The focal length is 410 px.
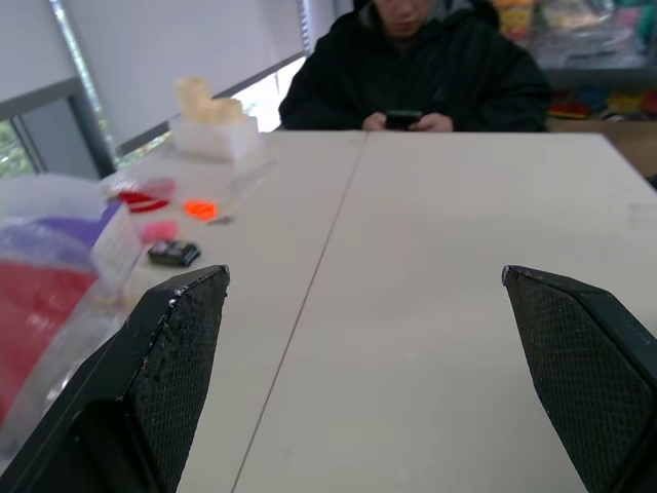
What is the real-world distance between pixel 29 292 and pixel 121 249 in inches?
6.15

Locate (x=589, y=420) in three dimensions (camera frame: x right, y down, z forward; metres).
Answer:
(0.045, 0.030, 0.070)

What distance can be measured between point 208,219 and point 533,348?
0.451 m

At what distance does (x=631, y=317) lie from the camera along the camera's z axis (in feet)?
0.224

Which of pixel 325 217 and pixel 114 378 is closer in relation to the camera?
pixel 114 378

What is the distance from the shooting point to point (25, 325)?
214 millimetres

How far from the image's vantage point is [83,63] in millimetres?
805

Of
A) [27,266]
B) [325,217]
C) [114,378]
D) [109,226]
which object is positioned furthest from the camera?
[325,217]

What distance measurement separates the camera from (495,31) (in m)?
0.951

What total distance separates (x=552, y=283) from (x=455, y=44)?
3.292 ft

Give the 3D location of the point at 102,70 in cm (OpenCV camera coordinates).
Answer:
(-47.6, -37.6, 84.1)

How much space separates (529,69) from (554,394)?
102.7cm

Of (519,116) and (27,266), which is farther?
(519,116)

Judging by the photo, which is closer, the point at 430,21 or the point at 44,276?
the point at 44,276

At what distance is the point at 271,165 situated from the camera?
24.56 inches

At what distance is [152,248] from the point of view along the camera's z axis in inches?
16.53

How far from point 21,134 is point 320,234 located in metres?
0.670

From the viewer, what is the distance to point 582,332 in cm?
7.2

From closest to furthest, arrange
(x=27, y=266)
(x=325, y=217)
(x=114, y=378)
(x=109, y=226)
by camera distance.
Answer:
(x=114, y=378), (x=27, y=266), (x=109, y=226), (x=325, y=217)

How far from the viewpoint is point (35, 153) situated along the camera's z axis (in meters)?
0.768

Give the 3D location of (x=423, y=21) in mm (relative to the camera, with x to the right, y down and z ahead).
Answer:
(220, -531, 935)

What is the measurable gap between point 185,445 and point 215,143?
60.5cm

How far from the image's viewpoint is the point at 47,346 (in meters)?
0.216
